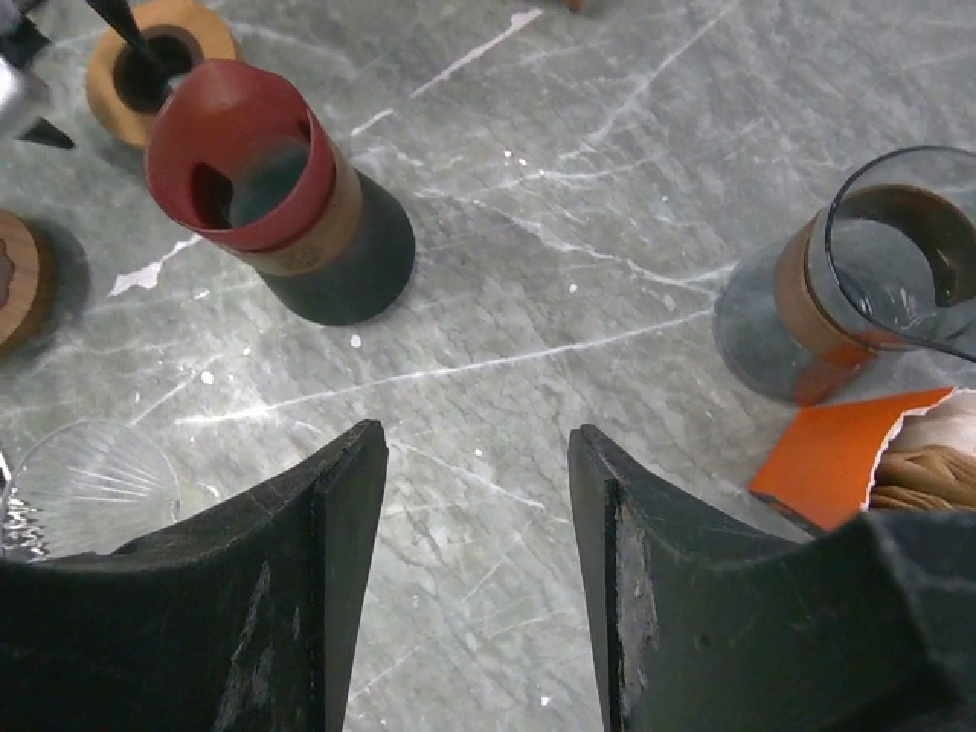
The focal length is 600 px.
**Question:** how far forward along the gripper's axis is the round wooden collar at [25, 258] relative to the finger tips
[cm] Round it.
**Answer:** roughly 19 cm

**Question:** Give me the depth of the orange box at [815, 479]. [cm] Round it.
**Answer:** roughly 24 cm

**Question:** What lateral correction lines the TCP up with the round wooden collar at [25, 258] (cm)? Round it.
**Answer:** left: 28 cm

